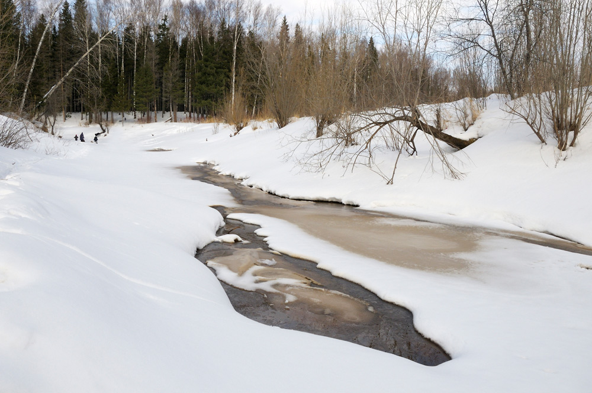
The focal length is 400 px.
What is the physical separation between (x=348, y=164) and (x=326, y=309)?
19.7ft

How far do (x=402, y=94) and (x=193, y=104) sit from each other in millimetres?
30167

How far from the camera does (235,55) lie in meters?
28.0

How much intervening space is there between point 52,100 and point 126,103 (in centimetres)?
920

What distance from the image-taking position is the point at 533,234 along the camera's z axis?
568cm

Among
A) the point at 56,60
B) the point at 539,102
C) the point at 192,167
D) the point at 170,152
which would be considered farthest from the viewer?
the point at 56,60

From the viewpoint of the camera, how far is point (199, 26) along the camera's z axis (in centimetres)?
3762

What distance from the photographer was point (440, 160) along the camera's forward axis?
8.55 metres

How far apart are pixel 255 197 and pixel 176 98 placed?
29.2 m

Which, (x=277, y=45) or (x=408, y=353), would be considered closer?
(x=408, y=353)

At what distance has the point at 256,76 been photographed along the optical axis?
2588cm

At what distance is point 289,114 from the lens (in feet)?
53.8

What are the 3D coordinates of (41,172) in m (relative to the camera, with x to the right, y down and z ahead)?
(-4.75, -0.45, 7.41)

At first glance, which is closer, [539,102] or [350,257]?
[350,257]

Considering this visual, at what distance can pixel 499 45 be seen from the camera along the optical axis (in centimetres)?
1171

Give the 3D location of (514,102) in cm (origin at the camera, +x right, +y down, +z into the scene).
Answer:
(469, -202, 850)

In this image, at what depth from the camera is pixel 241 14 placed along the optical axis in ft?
109

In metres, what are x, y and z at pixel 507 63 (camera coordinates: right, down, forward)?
(6.26, -3.93, 11.73)

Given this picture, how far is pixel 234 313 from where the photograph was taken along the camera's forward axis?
2.99 m

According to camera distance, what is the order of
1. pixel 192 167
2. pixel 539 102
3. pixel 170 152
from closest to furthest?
pixel 539 102 → pixel 192 167 → pixel 170 152

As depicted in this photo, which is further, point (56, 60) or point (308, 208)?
point (56, 60)

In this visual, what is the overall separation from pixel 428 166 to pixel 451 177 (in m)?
0.80

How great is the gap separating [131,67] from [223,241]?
37822 millimetres
